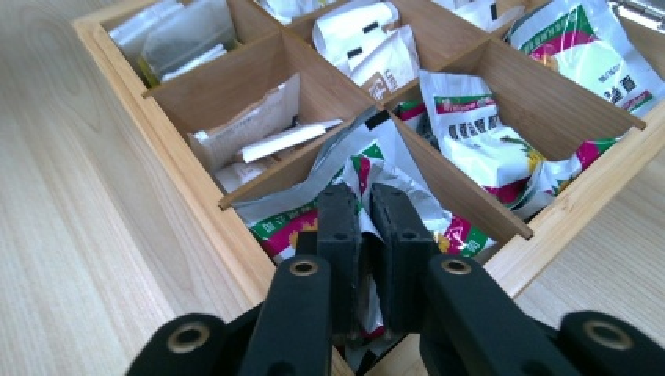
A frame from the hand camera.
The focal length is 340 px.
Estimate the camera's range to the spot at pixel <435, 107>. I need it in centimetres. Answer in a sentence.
From the viewpoint of this photo, the spot at pixel <435, 107> is 13.0 cm away.

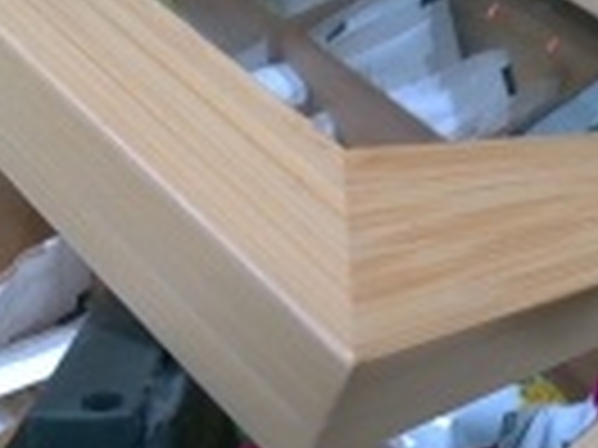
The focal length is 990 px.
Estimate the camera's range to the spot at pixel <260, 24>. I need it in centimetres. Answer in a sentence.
From the viewpoint of this photo, the spot at pixel <260, 24> is 27.8 cm away.

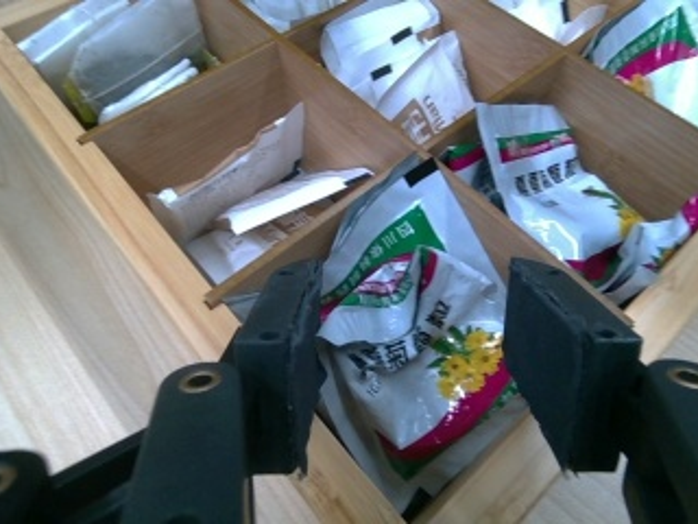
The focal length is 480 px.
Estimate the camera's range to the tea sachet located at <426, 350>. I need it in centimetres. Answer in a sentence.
From the viewpoint of this photo, the tea sachet located at <426, 350> is 11.9 cm away.

